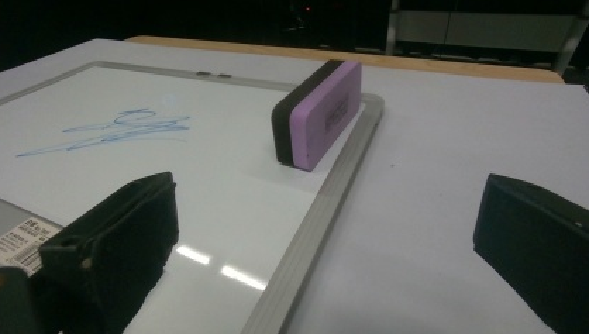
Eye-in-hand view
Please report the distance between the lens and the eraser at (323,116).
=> 22.8 cm
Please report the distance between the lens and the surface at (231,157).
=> 25.8 cm
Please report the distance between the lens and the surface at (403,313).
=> 15.7 cm
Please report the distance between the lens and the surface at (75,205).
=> 22.6 cm
